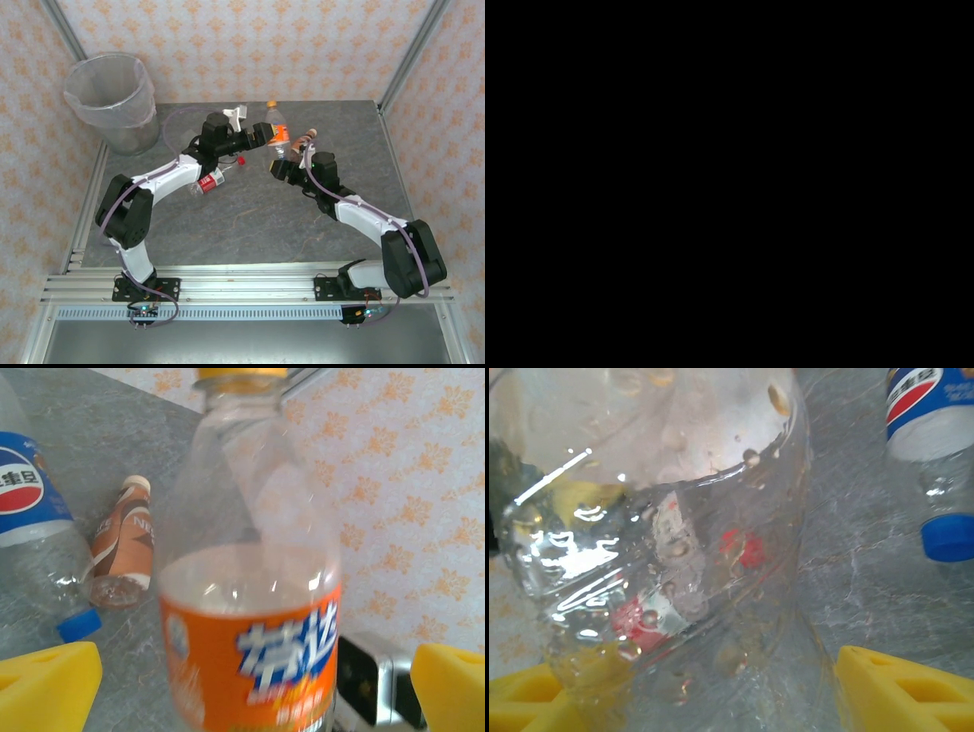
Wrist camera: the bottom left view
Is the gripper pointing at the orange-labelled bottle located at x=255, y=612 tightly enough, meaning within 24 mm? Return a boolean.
true
